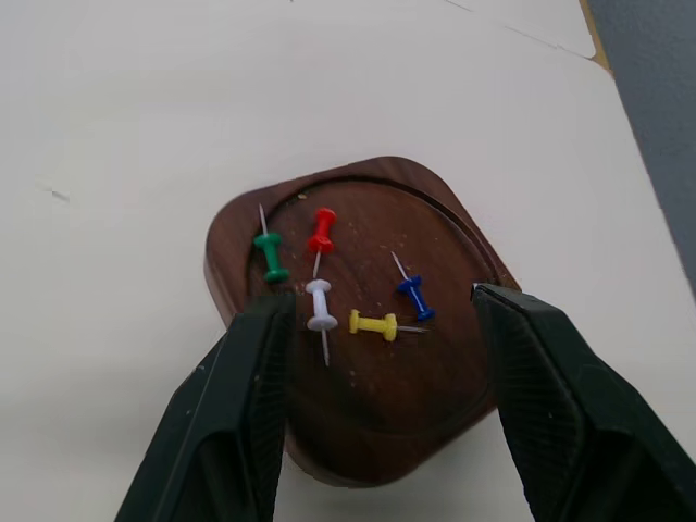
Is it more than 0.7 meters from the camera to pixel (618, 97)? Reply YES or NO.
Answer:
NO.
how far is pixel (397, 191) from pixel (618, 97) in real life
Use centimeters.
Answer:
In the real scene, pixel (618, 97) and pixel (397, 191) are separated by 22.7 centimeters, point to point.
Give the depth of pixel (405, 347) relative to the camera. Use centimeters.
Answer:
Pixel (405, 347) lies at roughly 13.3 centimeters from the camera.
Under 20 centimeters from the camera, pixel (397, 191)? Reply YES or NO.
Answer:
YES.
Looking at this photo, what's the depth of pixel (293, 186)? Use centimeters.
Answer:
Measured from the camera, pixel (293, 186) is 14.4 centimeters away.
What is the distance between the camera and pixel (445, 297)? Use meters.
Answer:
Pixel (445, 297) is at a depth of 0.148 meters.
